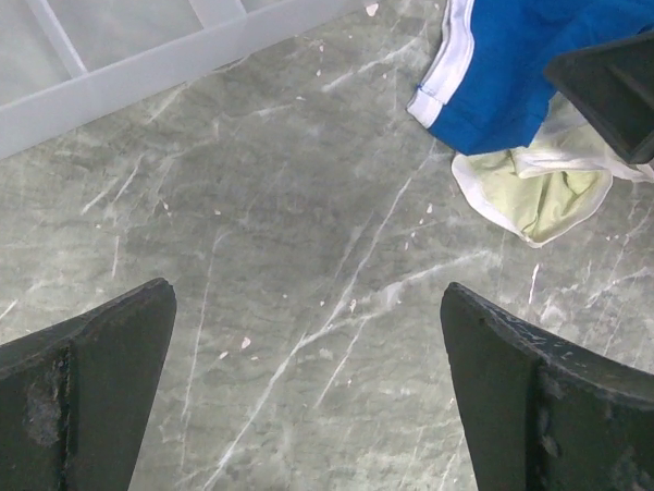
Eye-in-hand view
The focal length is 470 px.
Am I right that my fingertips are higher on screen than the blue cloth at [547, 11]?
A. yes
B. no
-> B
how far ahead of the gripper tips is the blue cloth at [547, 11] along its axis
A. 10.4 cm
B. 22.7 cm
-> B
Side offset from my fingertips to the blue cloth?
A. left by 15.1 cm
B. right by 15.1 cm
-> B
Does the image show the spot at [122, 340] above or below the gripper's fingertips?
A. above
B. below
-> B
